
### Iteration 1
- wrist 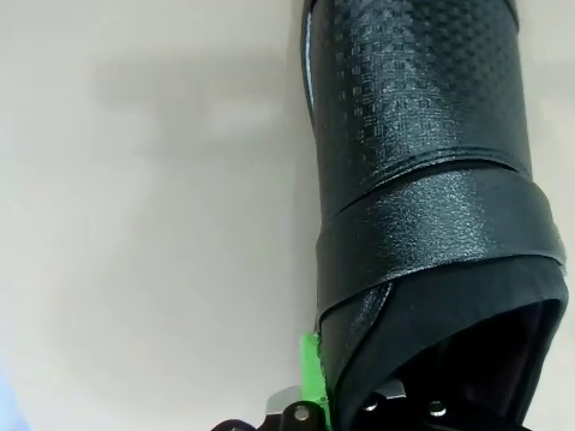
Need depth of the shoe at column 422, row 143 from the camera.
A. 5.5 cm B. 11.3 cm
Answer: B. 11.3 cm
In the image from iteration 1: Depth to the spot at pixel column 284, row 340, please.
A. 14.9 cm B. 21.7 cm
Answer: B. 21.7 cm
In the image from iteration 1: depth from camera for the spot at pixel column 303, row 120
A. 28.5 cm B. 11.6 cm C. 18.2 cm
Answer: C. 18.2 cm

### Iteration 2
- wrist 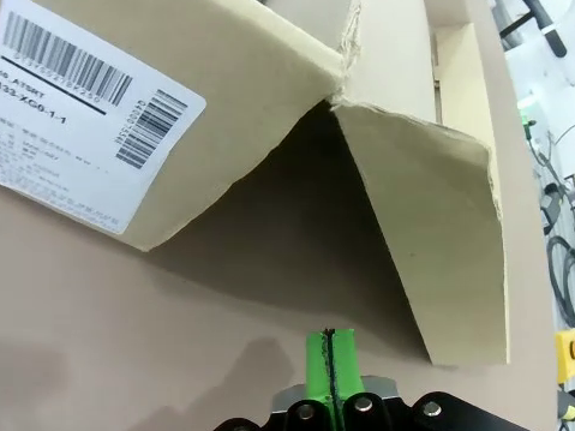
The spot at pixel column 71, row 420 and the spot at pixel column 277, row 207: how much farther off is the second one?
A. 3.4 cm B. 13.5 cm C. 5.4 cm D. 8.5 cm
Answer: D. 8.5 cm

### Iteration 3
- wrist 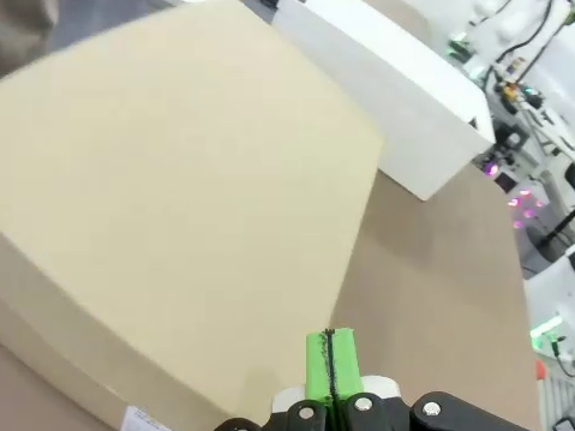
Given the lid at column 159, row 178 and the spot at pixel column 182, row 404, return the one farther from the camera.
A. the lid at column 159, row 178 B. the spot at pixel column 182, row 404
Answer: A. the lid at column 159, row 178
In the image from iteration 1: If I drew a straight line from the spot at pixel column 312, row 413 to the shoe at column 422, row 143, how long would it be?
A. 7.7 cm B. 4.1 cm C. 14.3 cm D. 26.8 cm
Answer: A. 7.7 cm
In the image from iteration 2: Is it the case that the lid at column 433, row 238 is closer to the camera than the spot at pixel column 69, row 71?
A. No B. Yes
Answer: A. No
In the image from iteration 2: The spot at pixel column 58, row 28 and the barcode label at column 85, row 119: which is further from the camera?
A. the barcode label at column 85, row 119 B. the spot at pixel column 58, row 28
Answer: A. the barcode label at column 85, row 119
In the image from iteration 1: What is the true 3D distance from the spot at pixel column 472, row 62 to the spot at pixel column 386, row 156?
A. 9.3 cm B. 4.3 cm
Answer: B. 4.3 cm
